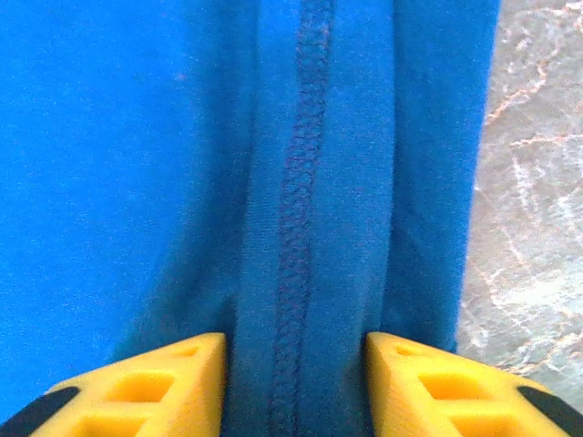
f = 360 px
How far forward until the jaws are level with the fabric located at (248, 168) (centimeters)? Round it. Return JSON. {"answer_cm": 2}
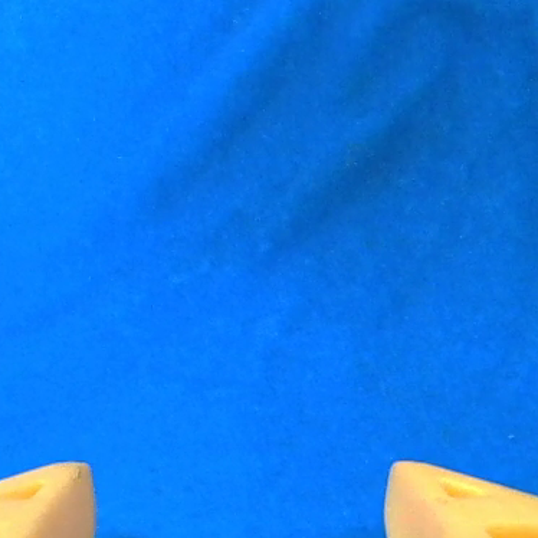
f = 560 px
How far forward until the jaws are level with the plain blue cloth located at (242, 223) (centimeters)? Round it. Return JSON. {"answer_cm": 9}
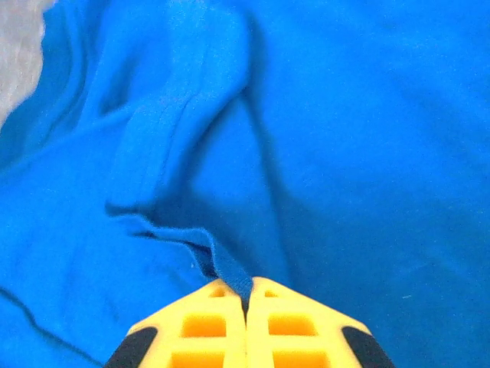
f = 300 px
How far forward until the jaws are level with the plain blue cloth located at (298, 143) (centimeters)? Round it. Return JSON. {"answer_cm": 6}
